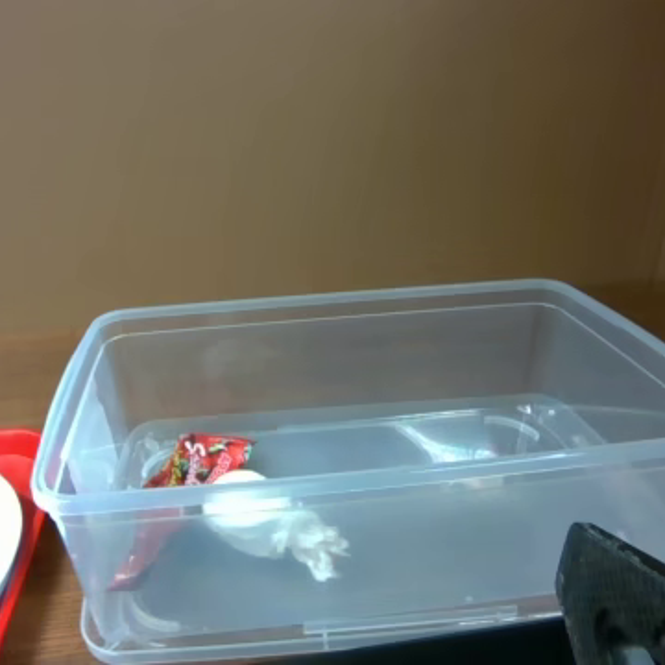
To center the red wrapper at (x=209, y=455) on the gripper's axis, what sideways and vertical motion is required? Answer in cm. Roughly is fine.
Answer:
left: 4; down: 16
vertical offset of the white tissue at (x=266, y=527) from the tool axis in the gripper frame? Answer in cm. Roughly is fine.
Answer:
down: 10
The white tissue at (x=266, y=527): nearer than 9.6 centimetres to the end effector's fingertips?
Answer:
no
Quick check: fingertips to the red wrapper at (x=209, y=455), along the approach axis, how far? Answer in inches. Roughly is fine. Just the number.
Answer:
10
